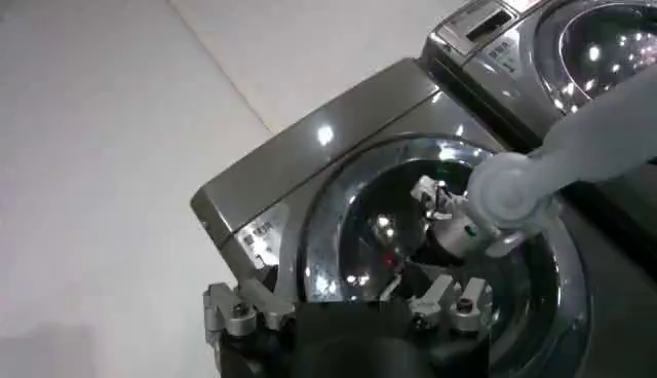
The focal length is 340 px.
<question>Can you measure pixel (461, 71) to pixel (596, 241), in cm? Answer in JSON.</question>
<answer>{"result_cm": 50.1}</answer>
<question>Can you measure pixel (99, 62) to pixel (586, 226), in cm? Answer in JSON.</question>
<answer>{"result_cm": 239.3}</answer>
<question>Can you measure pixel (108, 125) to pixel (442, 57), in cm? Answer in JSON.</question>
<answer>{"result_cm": 171.8}</answer>
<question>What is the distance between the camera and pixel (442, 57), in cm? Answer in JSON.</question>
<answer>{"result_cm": 90.7}</answer>
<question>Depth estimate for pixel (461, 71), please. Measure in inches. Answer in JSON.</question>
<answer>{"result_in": 34.5}</answer>
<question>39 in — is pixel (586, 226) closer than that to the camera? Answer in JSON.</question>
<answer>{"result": true}</answer>
